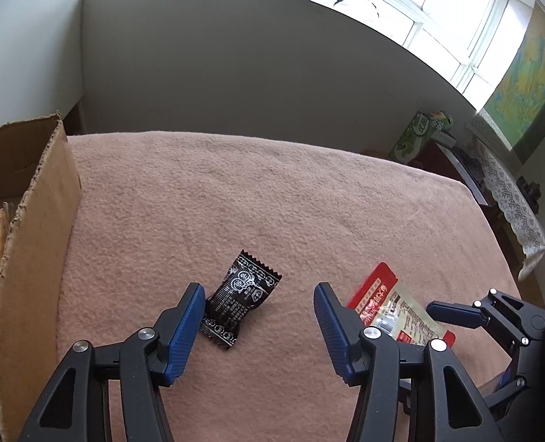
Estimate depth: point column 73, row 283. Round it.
Around 0.10 m.
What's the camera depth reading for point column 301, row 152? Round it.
Around 0.23 m.
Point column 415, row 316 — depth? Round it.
Around 0.15 m.
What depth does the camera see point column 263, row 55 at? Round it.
Around 0.49 m.
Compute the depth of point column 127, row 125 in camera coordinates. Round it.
Around 0.54 m.
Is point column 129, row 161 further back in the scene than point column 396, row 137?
No.
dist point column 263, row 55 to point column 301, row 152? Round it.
Around 0.44 m.
